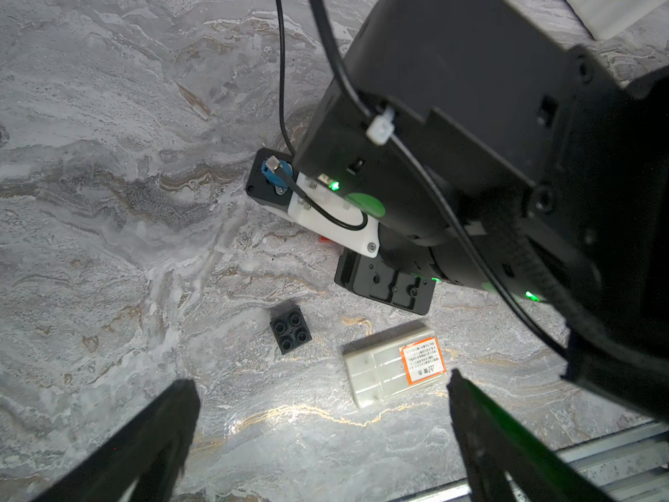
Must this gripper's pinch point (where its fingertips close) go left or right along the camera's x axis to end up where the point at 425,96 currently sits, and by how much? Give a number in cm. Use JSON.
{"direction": "right", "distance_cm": 2.5}

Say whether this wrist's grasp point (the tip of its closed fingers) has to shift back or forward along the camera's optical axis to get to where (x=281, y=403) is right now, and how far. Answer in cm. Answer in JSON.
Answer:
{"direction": "forward", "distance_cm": 18.6}

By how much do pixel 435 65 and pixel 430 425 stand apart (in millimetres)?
326

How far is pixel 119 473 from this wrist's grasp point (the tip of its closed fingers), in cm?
5.6

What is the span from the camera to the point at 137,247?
0.896ft

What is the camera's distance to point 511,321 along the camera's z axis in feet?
1.075

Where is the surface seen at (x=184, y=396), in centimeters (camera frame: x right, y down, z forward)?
(-4.6, 4.1, 8.5)

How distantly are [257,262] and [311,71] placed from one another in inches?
8.48

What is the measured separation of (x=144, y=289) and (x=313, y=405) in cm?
20.0

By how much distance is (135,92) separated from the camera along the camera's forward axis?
284 millimetres

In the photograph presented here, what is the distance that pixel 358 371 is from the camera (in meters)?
0.279

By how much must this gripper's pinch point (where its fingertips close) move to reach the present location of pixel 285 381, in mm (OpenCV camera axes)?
(-46, 76, 188)

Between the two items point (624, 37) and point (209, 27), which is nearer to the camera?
point (209, 27)

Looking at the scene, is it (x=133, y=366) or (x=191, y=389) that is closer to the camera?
(x=191, y=389)

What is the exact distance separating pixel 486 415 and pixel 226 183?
0.284 meters

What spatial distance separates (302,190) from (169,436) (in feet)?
0.432

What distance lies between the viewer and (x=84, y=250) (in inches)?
10.45

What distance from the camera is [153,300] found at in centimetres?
27.2

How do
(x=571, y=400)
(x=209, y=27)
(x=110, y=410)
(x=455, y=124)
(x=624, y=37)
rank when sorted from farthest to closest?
(x=624, y=37) > (x=571, y=400) > (x=209, y=27) > (x=110, y=410) > (x=455, y=124)

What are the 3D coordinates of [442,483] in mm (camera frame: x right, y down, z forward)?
(109, 220, 301)

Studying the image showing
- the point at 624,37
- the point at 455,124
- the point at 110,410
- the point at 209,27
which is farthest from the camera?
the point at 624,37

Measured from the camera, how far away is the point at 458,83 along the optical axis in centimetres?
6.7

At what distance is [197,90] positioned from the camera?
295mm

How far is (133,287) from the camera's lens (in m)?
0.270

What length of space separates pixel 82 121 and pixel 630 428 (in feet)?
2.210

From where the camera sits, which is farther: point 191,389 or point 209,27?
point 209,27

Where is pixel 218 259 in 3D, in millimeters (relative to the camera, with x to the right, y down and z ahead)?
(-119, 7, 284)
